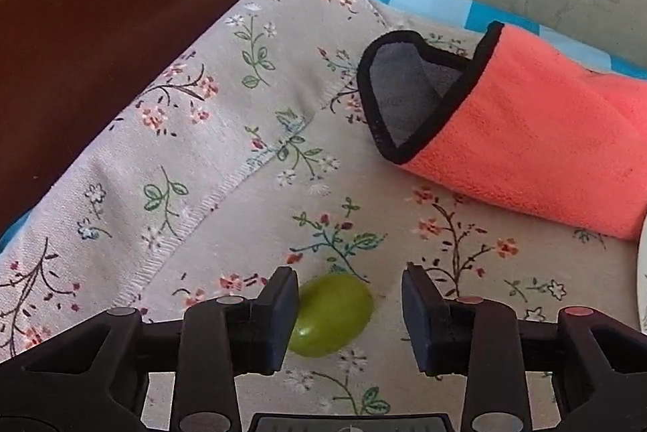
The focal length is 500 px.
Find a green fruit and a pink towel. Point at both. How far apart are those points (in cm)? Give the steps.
Green fruit: at (335, 302), depth ≈ 17.5 cm
Pink towel: at (513, 126), depth ≈ 22.3 cm
Gap in the image plane ≈ 10.4 cm
Depth gap = 22.3 - 17.5 = 4.8 cm
Distance = √(gap in the image plane² + depth gap²) = √(10.4² + 4.8²) = 11.5 cm
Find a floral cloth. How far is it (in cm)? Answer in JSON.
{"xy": [242, 165], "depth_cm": 23.2}
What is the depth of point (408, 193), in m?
0.231
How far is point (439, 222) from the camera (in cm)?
22.0
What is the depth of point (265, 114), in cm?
24.0
